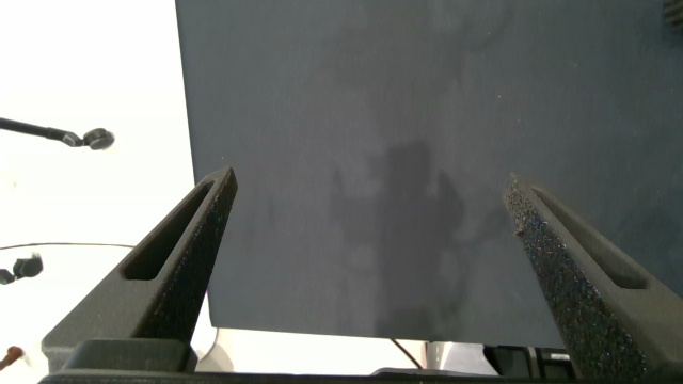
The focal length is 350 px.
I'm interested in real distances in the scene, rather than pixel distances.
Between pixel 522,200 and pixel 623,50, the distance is 29.5 centimeters.
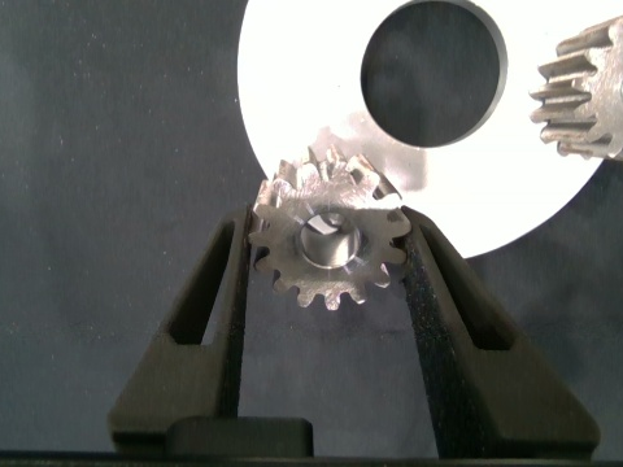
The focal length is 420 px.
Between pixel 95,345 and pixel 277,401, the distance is 8.6 centimeters.
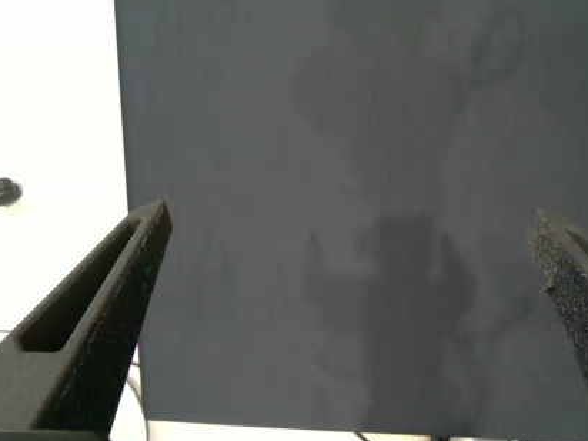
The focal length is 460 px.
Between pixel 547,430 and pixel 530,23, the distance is 31.2 centimeters.
